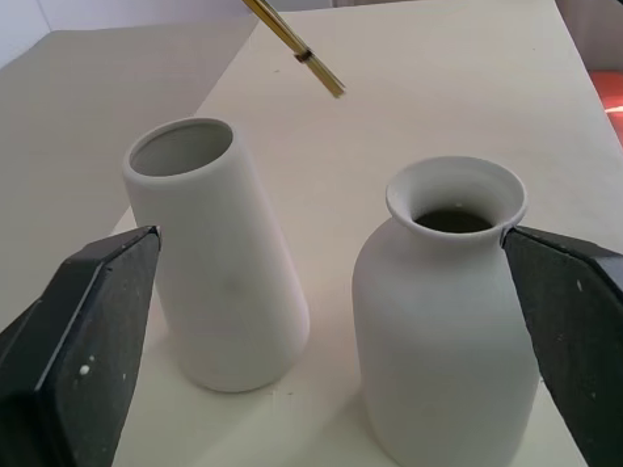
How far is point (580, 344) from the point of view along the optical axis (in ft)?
0.263

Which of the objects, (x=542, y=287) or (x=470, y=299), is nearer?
(x=542, y=287)

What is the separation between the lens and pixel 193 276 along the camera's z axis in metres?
0.245

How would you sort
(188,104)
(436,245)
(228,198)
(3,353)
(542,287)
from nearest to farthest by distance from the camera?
(3,353) < (542,287) < (436,245) < (228,198) < (188,104)

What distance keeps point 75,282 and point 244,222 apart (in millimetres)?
171

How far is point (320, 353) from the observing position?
0.298 metres

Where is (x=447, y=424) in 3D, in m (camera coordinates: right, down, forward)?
(0.054, 0.076, 0.210)

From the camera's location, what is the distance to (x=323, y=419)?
0.268 metres

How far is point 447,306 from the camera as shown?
0.184 m

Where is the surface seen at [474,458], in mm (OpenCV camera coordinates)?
(68, 95, 224)

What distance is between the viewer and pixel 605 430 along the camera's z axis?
75 millimetres

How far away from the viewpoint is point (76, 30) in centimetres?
86.2

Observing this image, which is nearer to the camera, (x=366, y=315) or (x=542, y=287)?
(x=542, y=287)

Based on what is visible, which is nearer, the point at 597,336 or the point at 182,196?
the point at 597,336

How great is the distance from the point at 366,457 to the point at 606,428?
19.4 centimetres

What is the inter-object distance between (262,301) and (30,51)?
31.12 inches

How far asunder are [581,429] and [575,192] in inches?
13.04

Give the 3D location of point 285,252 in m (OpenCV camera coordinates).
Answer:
(-0.015, 0.010, 0.283)

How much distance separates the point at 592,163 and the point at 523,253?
0.347 m

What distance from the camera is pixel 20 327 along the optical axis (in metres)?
0.063

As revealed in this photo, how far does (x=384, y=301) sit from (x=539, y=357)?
100mm

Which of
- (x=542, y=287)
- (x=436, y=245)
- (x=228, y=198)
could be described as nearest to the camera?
(x=542, y=287)

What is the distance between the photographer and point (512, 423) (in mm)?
216
